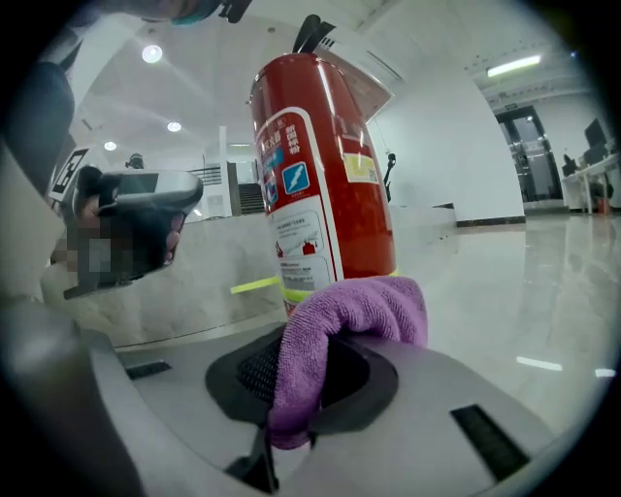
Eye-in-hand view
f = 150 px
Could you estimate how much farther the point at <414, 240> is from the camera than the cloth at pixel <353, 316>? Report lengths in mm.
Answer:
745mm.
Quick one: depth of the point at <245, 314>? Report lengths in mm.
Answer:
394mm.
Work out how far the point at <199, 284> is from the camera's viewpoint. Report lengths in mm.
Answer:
333mm.
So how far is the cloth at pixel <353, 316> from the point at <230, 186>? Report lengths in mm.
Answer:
2435mm.
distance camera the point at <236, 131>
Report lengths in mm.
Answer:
5028mm.
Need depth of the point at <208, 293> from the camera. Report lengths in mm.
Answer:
344mm.
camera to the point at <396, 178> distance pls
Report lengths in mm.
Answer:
2262mm.
